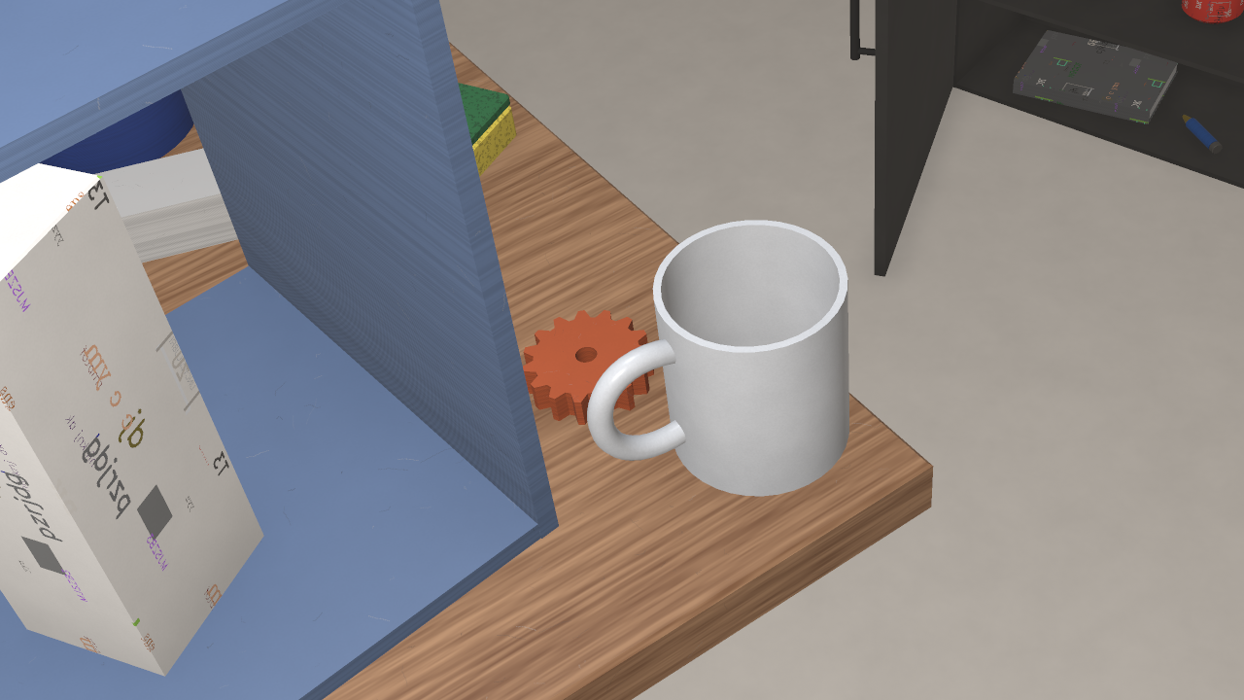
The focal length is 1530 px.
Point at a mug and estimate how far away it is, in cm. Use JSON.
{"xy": [742, 392], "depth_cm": 56.4}
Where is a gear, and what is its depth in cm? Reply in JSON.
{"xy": [580, 363], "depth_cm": 65.0}
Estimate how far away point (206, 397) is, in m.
0.668
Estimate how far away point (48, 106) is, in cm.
38.1
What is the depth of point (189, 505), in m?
0.557
